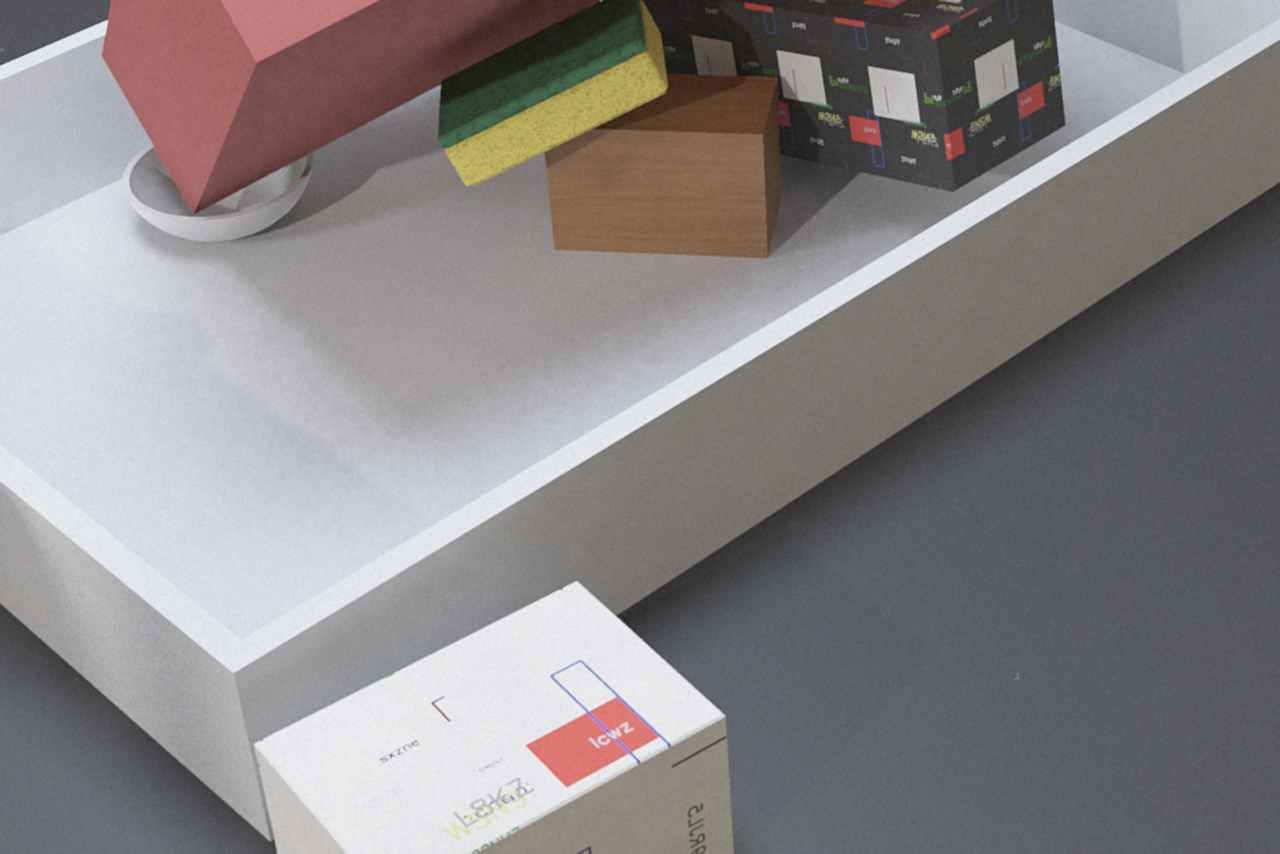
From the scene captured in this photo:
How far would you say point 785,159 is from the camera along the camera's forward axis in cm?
112.5

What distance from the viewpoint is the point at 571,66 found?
3.297 feet

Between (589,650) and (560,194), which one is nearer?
(589,650)

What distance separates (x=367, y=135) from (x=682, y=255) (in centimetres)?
18.7

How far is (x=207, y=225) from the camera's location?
1.070m

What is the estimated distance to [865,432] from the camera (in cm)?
94.9

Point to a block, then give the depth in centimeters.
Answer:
(674, 173), 104.3 centimeters

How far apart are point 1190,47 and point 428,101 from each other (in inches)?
14.12

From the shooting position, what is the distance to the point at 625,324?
1.029 m

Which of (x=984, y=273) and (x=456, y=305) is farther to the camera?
(x=456, y=305)

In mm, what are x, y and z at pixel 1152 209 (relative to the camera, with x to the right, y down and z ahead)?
(211, -90, 1025)

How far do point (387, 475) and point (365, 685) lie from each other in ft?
0.527

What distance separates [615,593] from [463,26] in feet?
0.849

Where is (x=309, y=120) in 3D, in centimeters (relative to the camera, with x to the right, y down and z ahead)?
(-13.5, -12.5, 101.6)

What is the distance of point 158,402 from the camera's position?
3.300 feet

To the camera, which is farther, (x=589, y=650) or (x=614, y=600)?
(x=614, y=600)

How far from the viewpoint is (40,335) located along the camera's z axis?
1.050 metres

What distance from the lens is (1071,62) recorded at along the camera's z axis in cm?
117.8
